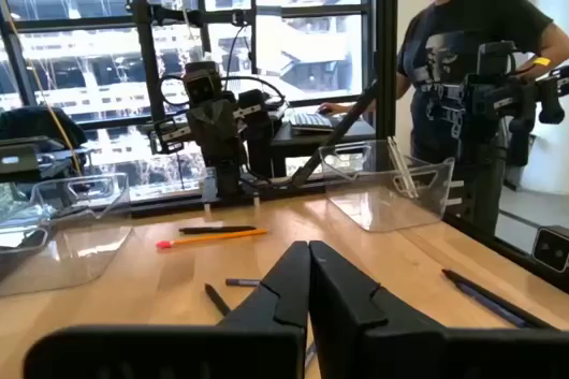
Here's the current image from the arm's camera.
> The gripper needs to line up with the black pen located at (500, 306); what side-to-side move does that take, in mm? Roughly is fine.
229 mm to the right.
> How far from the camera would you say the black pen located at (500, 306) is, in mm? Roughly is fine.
About 371 mm.
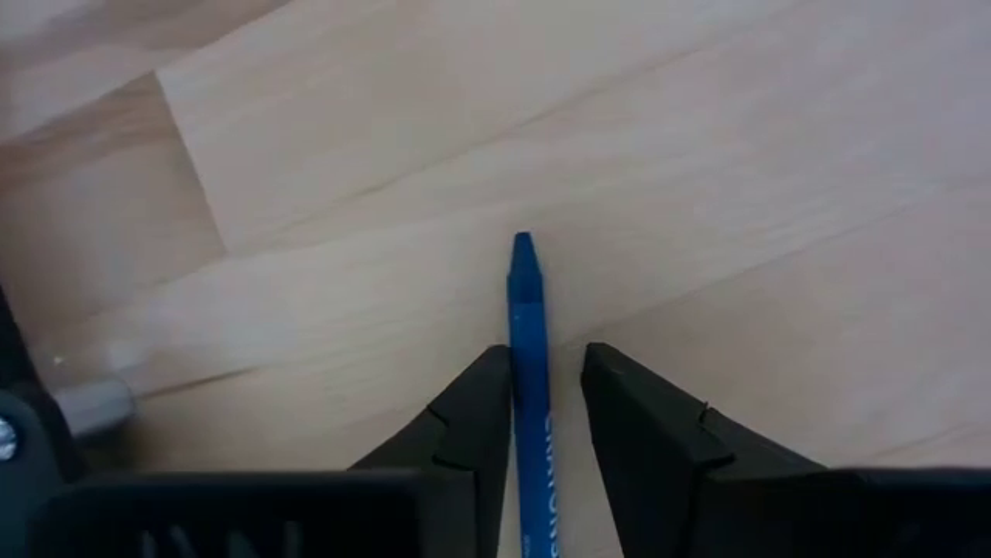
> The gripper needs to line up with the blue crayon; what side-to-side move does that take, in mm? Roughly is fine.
5 mm to the left.
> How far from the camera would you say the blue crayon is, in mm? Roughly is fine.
About 106 mm.
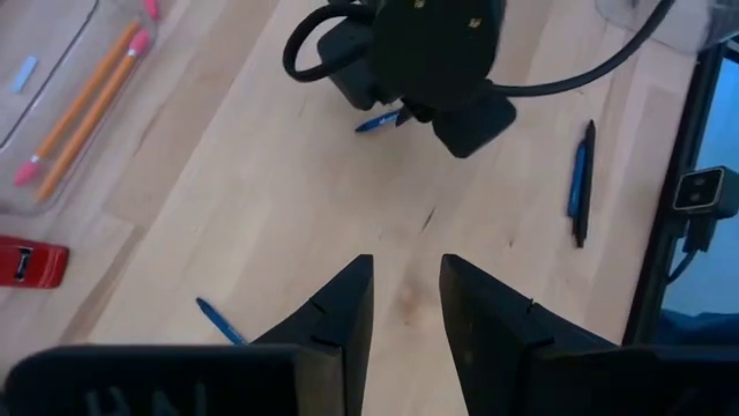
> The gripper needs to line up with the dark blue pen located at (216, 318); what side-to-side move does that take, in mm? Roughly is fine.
153 mm to the left.
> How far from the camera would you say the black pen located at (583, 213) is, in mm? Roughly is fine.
About 393 mm.
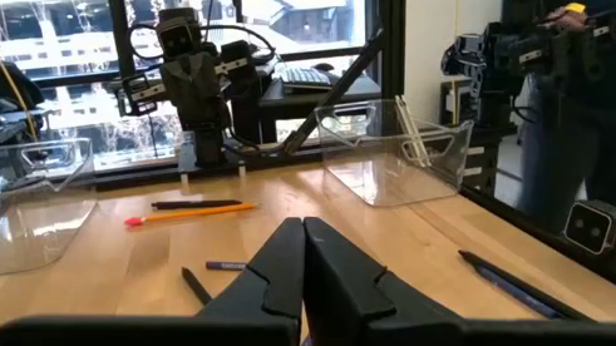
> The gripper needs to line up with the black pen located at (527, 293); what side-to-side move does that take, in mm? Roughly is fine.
229 mm to the right.
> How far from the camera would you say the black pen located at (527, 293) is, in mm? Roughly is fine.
About 371 mm.
